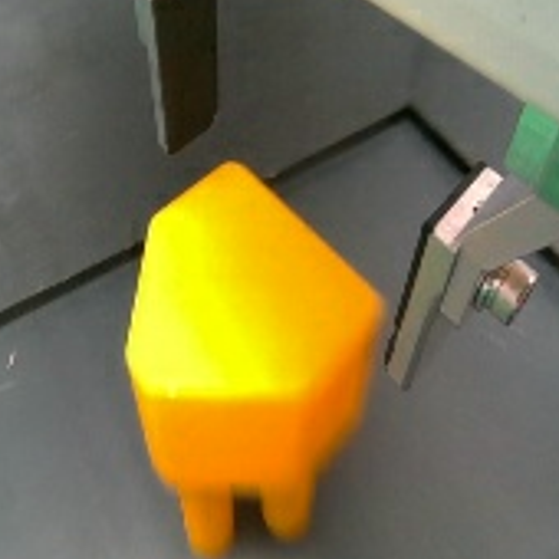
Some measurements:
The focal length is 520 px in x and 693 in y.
From where the picture was taken, the spot at (90, 143) is about 26.2 cm away.
In terms of distance to the camera, between the spot at (547, 136) and the spot at (435, 383) the larger belongs to the spot at (435, 383).
Checking the spot at (291, 8) against the spot at (521, 356), the farther from the camera turns out to be the spot at (291, 8).
